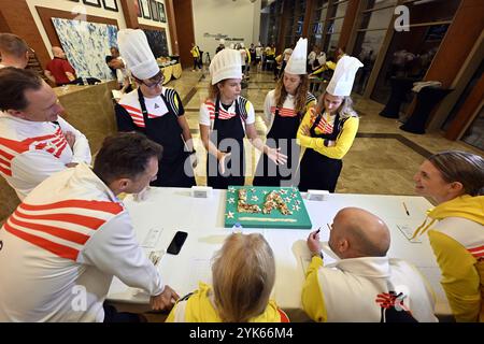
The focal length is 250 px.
How big is the depth gap between the white chef hat at x=137, y=53 and the spot at x=470, y=173?
Answer:
Measured from the camera, the white chef hat at x=137, y=53 sits behind the spot at x=470, y=173 by 41 cm.
Which is further off, the spot at x=34, y=230 or the white table?
Answer:
Depth comparison of the spot at x=34, y=230 and the white table: the farther is the white table.
Answer this for the image: the spot at x=10, y=261 closer to the camera than the spot at x=32, y=145? Yes or no?
Answer:
Yes
Less than 350 cm from the camera: is that where the green cake at x=266, y=208 is? Yes or no?
Answer:
Yes
Compute the norm of the vector from the white table at x=282, y=240 to the white chef hat at x=137, y=53.
Answer:
The segment joining the white table at x=282, y=240 and the white chef hat at x=137, y=53 has a length of 148 cm.
Where along the depth axis is the person wearing chef hat at x=155, y=112, counting from the camera?
Answer:
The distance from the camera to the person wearing chef hat at x=155, y=112 is 180 cm.
